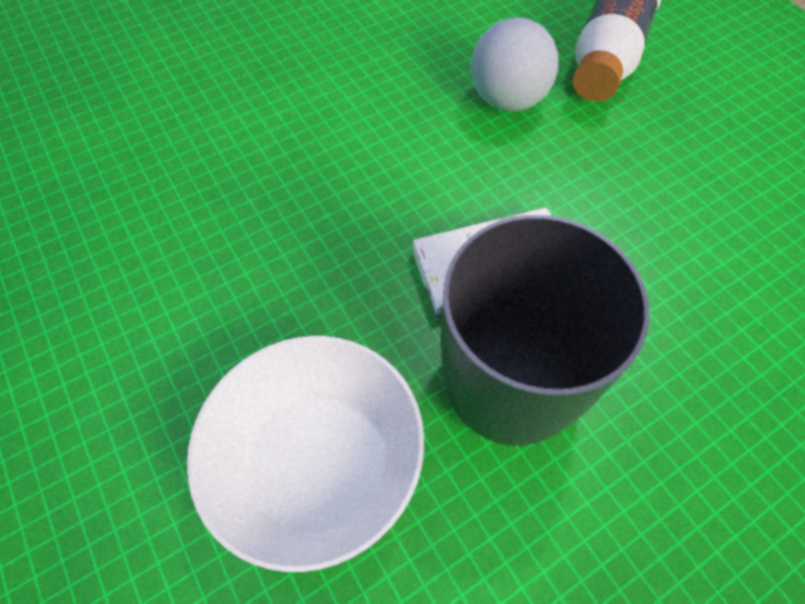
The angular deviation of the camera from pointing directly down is 29°.
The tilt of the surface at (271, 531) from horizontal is 61°.
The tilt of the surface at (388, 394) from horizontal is 62°.
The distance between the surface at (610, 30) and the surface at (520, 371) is 237 millimetres.
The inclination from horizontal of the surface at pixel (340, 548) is 63°.
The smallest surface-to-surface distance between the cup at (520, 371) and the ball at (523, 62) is 142 millimetres.
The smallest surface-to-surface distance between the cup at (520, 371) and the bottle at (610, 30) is 173 millimetres.
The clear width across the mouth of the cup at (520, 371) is 75 millimetres.
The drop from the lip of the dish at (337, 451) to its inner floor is 31 millimetres.
